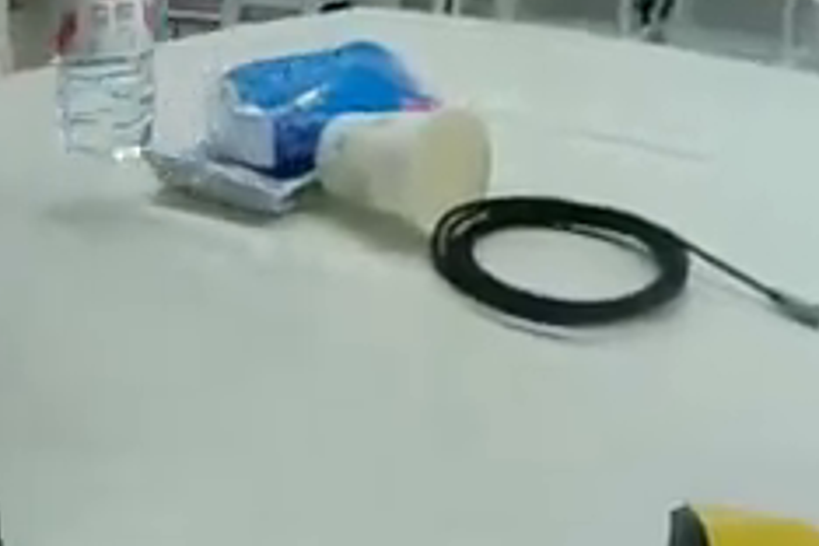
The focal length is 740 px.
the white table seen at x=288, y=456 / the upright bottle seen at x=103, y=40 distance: 0.256 m.
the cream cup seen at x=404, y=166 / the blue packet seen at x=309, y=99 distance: 0.109 m.
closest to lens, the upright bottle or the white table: The white table.
